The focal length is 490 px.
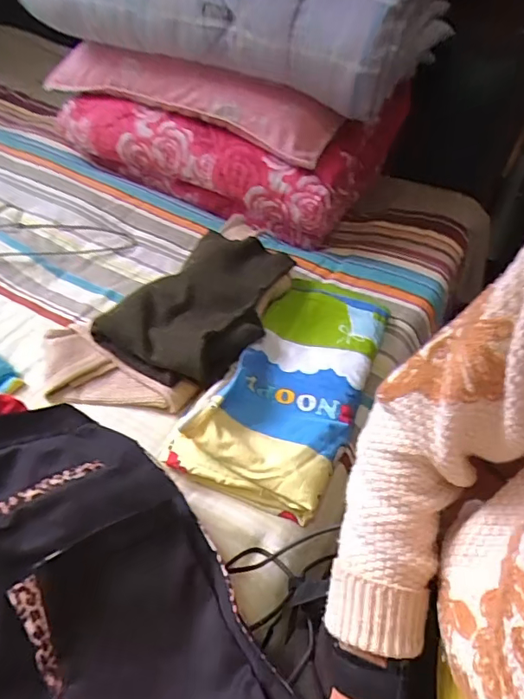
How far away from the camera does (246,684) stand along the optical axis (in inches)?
15.40

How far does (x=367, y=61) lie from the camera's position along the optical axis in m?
0.664

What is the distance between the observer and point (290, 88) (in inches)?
30.55

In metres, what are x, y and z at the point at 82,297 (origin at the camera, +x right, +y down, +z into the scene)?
(-0.283, -0.082, 0.778)

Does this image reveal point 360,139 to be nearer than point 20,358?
No

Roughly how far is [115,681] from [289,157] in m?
0.722

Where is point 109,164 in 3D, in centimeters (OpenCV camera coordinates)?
(-30.1, -36.4, 97.4)

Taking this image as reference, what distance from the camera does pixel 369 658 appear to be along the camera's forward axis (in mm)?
335

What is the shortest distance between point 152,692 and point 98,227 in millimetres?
720

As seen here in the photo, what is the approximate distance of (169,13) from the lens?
735mm

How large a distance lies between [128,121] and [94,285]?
31.7 cm

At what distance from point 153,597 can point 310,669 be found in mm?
147

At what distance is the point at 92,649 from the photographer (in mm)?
412

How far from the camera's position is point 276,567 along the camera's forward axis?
20.34 inches

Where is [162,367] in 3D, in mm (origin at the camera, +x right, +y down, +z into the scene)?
(-124, 22, 616)

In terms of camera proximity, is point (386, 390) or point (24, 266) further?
point (24, 266)

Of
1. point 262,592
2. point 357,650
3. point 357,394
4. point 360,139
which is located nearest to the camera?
point 357,650

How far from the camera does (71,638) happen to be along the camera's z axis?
41.4 cm

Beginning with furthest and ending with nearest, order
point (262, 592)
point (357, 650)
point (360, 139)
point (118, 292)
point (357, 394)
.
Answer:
point (360, 139)
point (118, 292)
point (357, 394)
point (262, 592)
point (357, 650)

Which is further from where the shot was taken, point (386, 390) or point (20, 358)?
point (20, 358)

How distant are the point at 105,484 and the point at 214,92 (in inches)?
24.93

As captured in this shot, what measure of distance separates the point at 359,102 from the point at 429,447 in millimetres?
617

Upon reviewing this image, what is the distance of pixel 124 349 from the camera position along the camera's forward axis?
0.640 m
